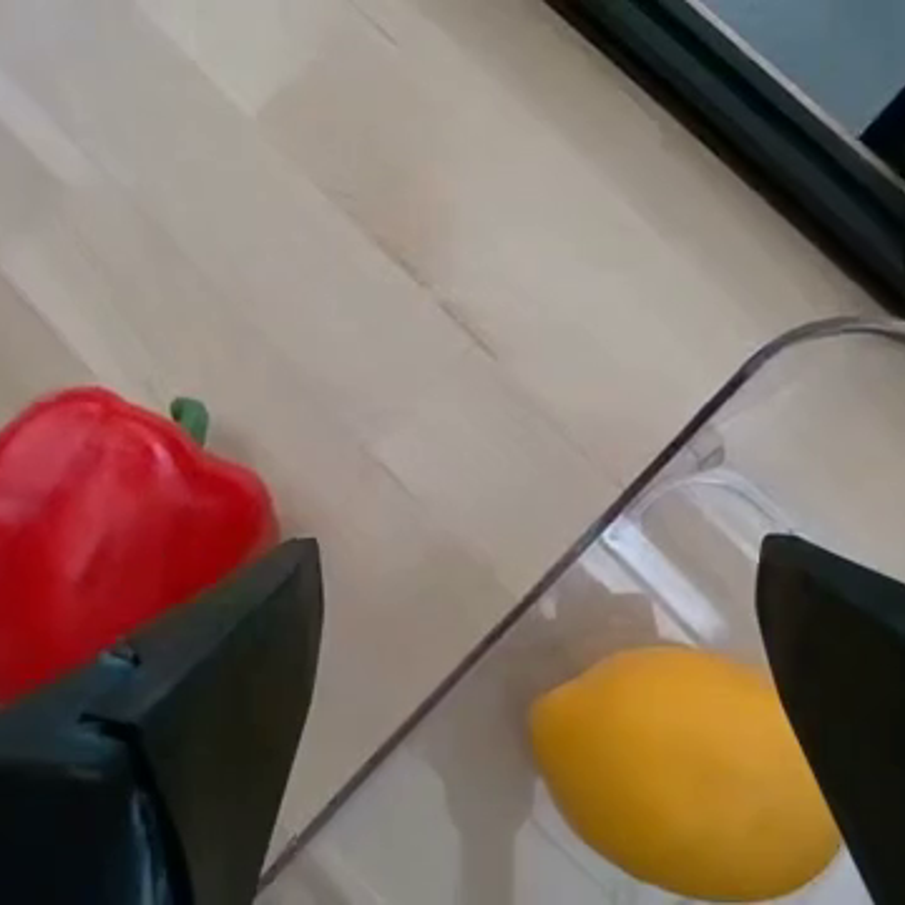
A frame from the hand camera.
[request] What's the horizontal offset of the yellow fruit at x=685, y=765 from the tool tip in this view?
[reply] I'd say 0.041 m to the right.
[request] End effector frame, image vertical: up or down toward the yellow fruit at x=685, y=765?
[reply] Head down to aim at the yellow fruit at x=685, y=765.
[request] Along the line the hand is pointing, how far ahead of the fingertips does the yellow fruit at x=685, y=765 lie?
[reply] About 0.052 m.
